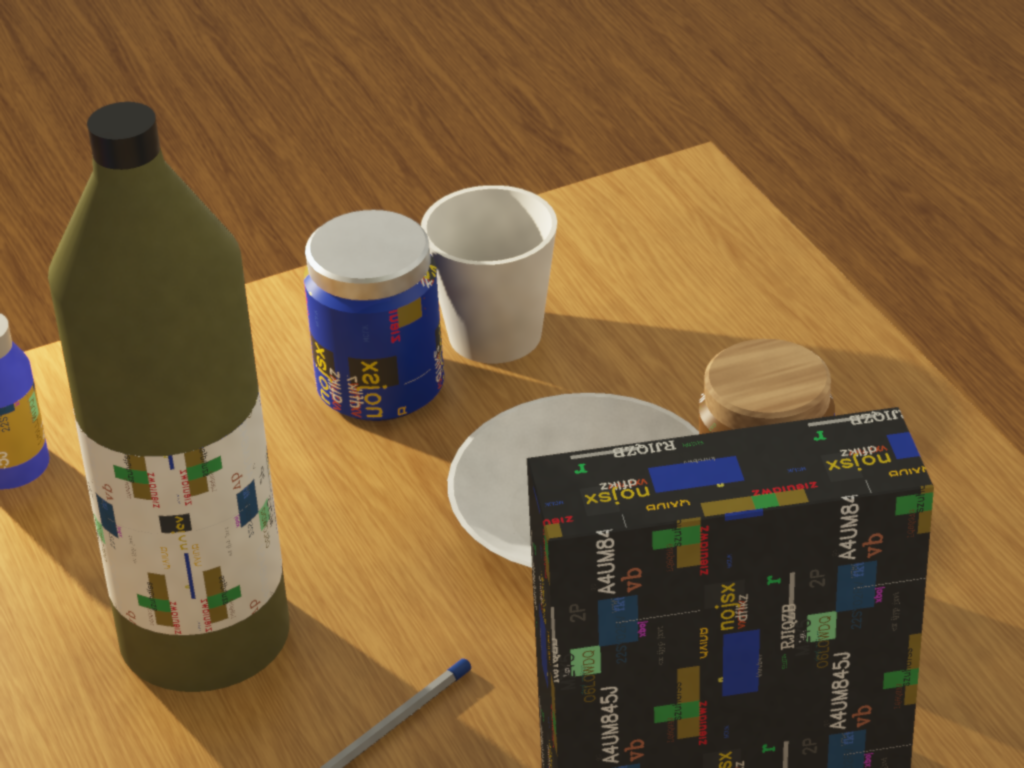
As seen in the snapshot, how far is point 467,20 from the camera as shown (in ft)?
11.146

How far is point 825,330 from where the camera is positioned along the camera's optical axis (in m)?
1.491

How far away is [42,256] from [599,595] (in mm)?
2041

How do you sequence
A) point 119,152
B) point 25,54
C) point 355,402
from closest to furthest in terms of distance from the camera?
point 119,152
point 355,402
point 25,54

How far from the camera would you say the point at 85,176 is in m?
3.148

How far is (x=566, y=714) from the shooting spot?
3.683 ft

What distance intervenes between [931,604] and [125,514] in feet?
1.350

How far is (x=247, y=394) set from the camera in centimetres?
120.1

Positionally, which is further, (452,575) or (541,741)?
(452,575)

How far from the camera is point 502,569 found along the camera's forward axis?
1345 millimetres

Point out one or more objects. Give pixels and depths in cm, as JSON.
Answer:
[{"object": "cup", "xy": [493, 292], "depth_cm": 143.7}, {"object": "jar", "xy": [374, 315], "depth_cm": 139.0}]

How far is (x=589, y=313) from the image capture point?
1.513m

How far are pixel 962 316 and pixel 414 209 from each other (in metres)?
0.664

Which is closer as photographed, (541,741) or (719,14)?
(541,741)

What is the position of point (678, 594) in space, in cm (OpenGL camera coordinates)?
(7.1, -8.9, -108.8)

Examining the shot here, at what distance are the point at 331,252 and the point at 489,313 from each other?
0.342ft

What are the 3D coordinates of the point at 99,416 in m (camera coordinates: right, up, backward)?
(-0.190, -0.015, -1.182)

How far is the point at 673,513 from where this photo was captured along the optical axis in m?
1.066
